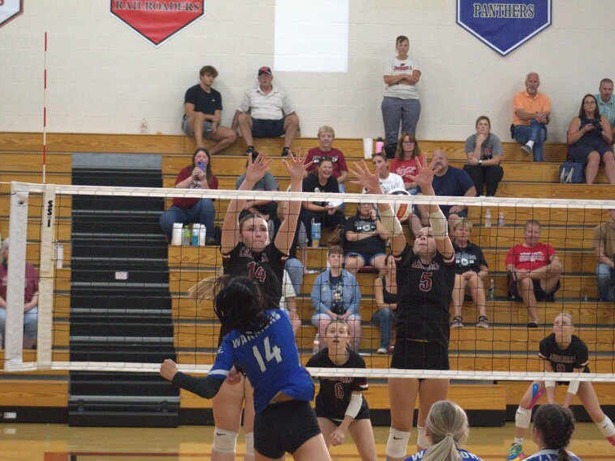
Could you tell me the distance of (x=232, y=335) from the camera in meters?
4.99

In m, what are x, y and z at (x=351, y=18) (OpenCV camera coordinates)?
(0.76, -3.69, 14.85)

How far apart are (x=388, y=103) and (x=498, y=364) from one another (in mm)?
5418

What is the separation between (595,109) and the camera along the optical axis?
1409 cm

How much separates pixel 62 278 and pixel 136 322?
3.77 ft

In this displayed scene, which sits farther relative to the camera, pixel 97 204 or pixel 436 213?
pixel 97 204

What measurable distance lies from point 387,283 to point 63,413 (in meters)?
4.03

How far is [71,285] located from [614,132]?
914 centimetres

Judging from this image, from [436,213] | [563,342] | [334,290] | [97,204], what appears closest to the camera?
[436,213]

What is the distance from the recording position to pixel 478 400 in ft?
33.2

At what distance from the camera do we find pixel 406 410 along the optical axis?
6726mm

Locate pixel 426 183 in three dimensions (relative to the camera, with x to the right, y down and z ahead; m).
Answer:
(0.90, -0.36, 6.51)

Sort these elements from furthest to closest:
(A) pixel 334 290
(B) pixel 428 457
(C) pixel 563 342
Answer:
(A) pixel 334 290 > (C) pixel 563 342 > (B) pixel 428 457

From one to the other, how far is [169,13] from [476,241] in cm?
660

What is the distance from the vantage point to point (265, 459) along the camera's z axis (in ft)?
16.3

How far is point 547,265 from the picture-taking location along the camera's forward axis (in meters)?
11.2

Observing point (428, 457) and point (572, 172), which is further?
point (572, 172)

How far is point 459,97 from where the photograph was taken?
49.4 feet

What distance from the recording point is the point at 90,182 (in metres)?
13.3

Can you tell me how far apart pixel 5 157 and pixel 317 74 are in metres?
5.39

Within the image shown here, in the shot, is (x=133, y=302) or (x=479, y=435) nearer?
(x=479, y=435)

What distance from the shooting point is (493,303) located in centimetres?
1106

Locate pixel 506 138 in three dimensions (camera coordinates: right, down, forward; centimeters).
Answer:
(349, -162, 1505)
